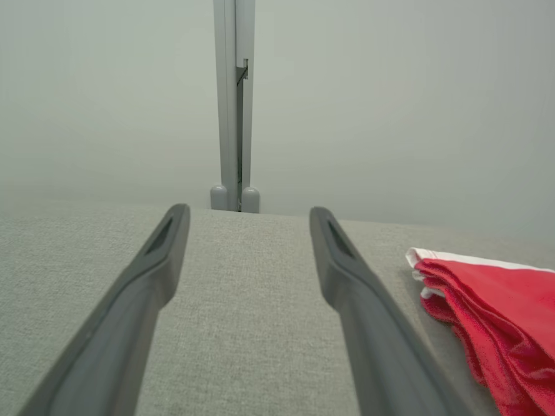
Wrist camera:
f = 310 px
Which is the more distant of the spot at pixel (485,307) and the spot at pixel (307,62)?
spot at pixel (307,62)

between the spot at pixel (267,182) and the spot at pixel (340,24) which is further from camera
spot at pixel (267,182)

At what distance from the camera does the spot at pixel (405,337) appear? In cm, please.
6.5

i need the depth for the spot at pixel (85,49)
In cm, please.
51.2

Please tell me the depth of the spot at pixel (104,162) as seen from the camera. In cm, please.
63.7

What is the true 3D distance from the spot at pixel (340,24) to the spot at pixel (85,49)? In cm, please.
44.6

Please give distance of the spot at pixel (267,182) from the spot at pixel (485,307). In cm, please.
48.3

